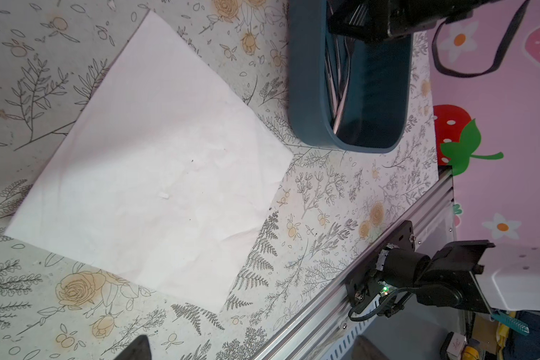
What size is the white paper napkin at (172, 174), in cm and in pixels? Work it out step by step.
Actual span ≈ 19.8 cm
Edges: (111, 272), (228, 87)
Apparent span = sqrt((228 - 111)^2 + (272 - 87)^2) = 219 px
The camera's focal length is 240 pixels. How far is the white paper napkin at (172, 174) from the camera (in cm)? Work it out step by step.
Distance = focal length * actual span / apparent span = 240 * 19.8 / 219 = 21.7 cm
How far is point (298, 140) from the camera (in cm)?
30.5
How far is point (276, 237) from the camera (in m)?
0.304
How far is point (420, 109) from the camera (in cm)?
46.1
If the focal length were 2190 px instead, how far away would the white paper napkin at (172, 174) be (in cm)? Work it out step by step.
Distance = focal length * actual span / apparent span = 2190 * 19.8 / 219 = 198.0 cm
